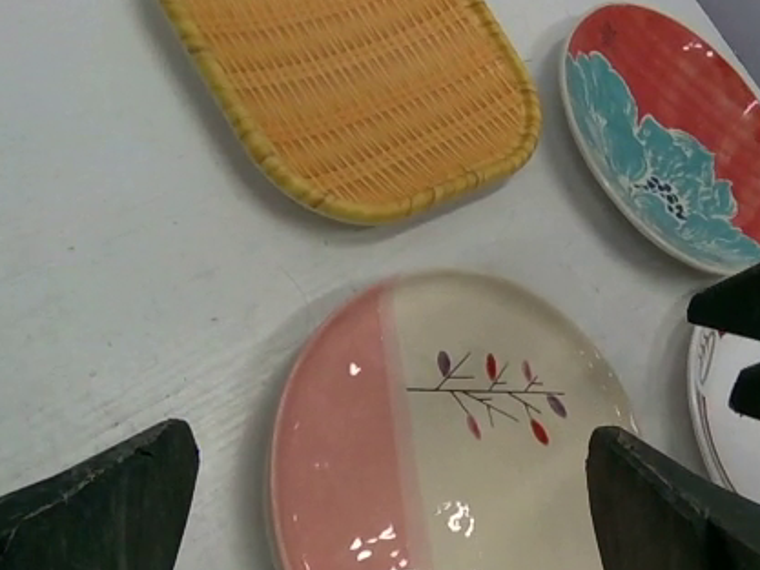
As seen in the photo, from the pink-and-white plate at x=445, y=403 the gripper is off to the left.
Sliding the pink-and-white plate at x=445, y=403 over to the yellow woven plate at x=363, y=71 would move it in the image in this vertical direction: up.
The gripper backs away from the yellow woven plate at x=363, y=71 by moving to the right.
